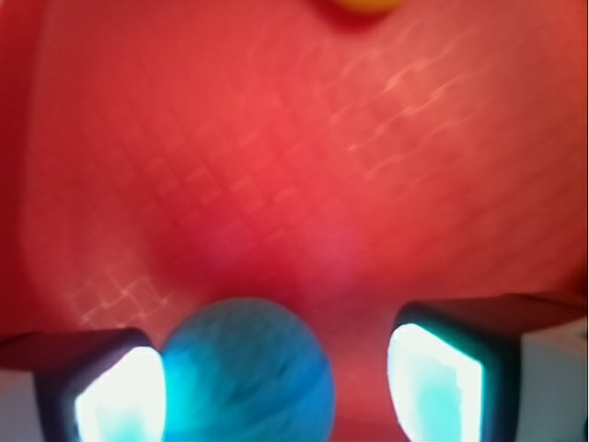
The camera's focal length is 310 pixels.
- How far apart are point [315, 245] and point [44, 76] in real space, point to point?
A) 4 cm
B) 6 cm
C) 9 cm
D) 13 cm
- C
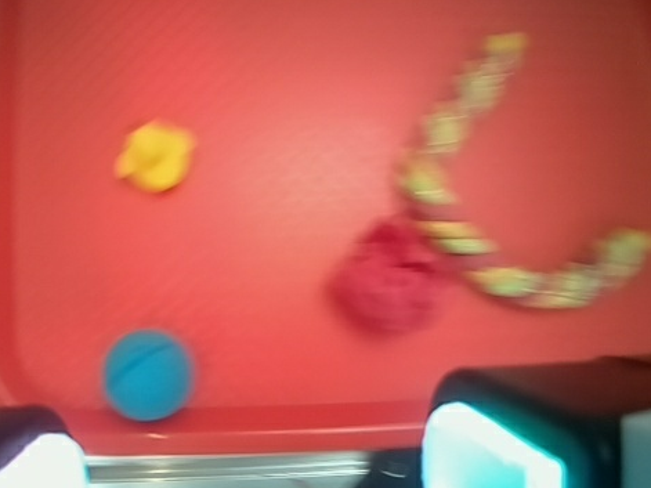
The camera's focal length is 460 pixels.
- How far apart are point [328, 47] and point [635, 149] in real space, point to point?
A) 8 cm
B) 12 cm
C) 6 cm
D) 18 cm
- D
